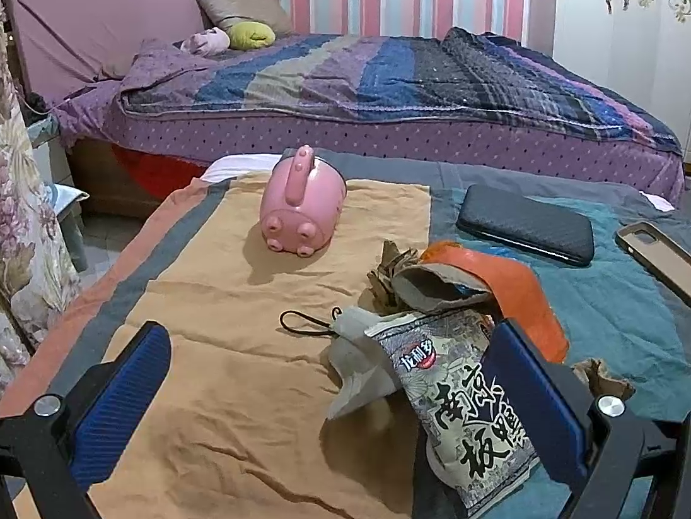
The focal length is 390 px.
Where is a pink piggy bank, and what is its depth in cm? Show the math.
Position in the image: (302, 208)
Endpoints: (286, 252), (316, 159)
Span in the image = sqrt((316 - 286)^2 + (252 - 159)^2) = 98 px
Real span ≈ 8.7 cm
Depth = focal length * real span / span in the image = 390 * 8.7 / 98 = 34.6 cm
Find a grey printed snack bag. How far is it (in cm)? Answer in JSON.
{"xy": [460, 413], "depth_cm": 16.5}
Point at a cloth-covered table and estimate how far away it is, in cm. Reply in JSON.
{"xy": [265, 477], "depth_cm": 17.0}
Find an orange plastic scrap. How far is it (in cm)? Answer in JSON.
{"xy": [517, 293], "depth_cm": 22.6}
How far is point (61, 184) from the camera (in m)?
1.160
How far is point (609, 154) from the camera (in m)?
0.786
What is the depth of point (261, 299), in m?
0.299
